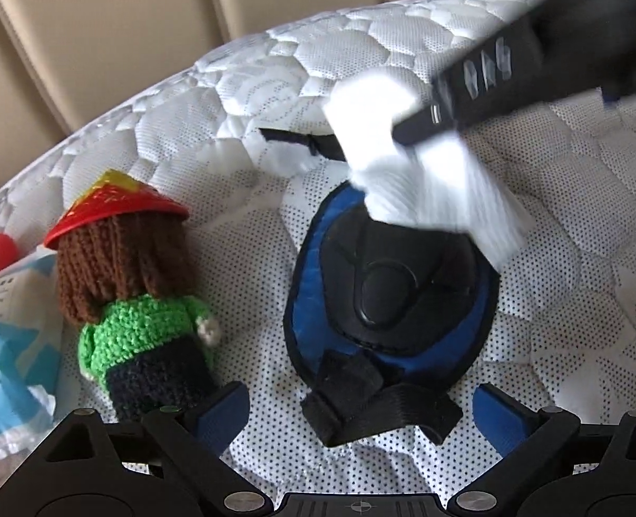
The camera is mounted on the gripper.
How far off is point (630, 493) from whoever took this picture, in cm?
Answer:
Its depth is about 4.5 cm.
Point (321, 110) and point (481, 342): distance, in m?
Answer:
Roughly 0.181 m.
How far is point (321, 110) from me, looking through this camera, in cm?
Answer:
25.7 cm.
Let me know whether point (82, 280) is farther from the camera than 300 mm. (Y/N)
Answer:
N
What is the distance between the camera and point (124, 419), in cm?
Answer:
I'd estimate 14.7 cm.
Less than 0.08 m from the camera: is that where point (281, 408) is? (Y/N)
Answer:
N
